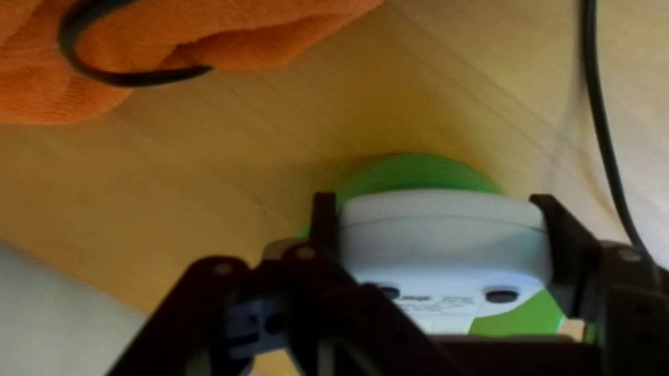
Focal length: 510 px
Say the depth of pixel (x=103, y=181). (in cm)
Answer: About 24.7cm.
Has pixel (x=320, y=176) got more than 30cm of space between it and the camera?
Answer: No.
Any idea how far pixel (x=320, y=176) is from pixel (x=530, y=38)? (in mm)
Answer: About 107mm.
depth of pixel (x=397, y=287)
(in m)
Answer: About 0.149m.
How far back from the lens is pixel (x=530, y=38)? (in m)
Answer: About 0.200m.
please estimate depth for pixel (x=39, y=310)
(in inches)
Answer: About 10.6in.
